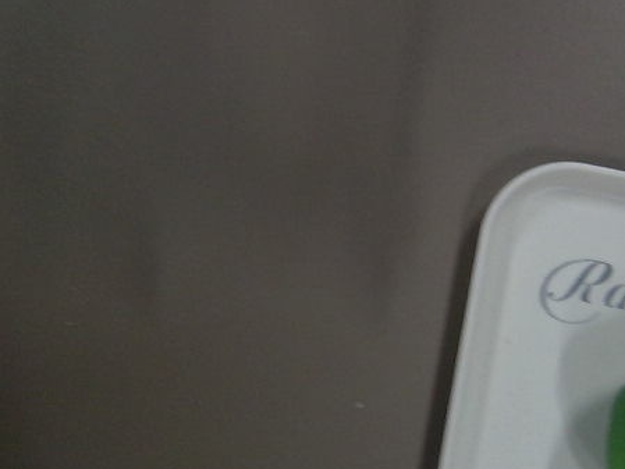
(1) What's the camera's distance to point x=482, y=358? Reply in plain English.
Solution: The camera sees point x=482, y=358 at a depth of 257 millimetres.
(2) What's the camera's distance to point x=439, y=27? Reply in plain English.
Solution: The camera sees point x=439, y=27 at a depth of 271 millimetres.
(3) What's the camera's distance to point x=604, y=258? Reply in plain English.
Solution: The camera sees point x=604, y=258 at a depth of 256 millimetres.
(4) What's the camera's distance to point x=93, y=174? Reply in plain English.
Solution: The camera sees point x=93, y=174 at a depth of 286 millimetres.
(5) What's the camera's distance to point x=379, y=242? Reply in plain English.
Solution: The camera sees point x=379, y=242 at a depth of 269 millimetres.
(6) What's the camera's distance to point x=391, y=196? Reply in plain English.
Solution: The camera sees point x=391, y=196 at a depth of 270 millimetres.
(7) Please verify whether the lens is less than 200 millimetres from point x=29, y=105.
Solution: No.
